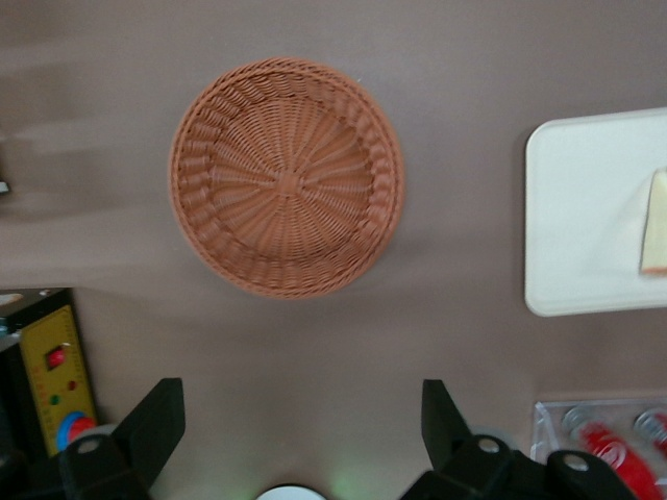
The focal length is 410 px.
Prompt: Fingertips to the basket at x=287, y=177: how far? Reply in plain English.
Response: 412mm in a straight line.

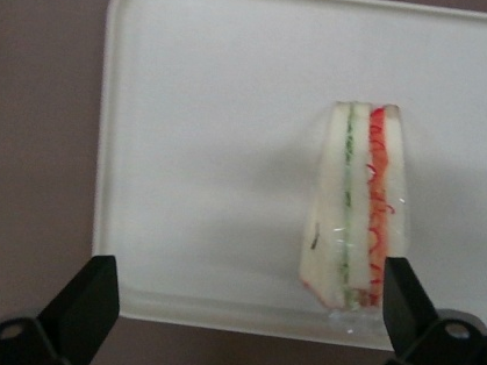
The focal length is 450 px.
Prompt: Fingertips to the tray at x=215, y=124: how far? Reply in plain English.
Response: 193mm in a straight line.

